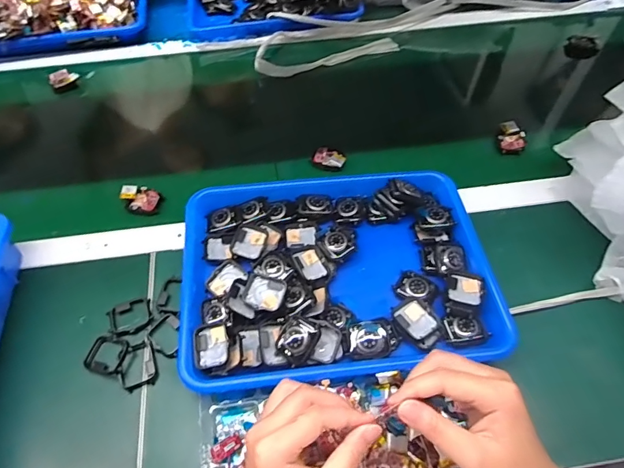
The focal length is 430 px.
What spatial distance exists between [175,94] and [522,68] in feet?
3.775

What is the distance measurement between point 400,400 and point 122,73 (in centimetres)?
145.5

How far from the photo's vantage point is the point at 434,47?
0.896 metres

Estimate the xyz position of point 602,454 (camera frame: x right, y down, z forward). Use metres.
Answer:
(0.293, 0.223, 0.437)

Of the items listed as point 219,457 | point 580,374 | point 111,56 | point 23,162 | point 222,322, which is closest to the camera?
point 219,457

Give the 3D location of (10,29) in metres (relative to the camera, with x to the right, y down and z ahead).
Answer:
(-0.524, -0.356, 0.732)

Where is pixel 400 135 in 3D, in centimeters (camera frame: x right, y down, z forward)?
(38.9, -43.0, 189.7)

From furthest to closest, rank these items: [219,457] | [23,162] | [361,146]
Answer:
[361,146] > [23,162] > [219,457]

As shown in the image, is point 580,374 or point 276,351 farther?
point 580,374

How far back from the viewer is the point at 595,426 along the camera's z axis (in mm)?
444

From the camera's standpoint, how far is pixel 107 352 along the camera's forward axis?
0.434 meters

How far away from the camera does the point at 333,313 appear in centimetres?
43.9

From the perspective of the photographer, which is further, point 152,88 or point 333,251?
point 152,88

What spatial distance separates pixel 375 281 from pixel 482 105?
1.394m

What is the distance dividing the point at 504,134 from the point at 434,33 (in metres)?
0.377

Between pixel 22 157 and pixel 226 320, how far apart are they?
1.361 m

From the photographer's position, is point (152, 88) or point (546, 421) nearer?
point (546, 421)

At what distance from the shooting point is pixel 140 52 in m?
0.765

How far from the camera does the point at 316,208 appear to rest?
50.7cm

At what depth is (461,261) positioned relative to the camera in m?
0.477

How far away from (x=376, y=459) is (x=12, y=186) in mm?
1558

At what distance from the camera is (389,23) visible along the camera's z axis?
784mm

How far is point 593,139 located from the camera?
1.665ft
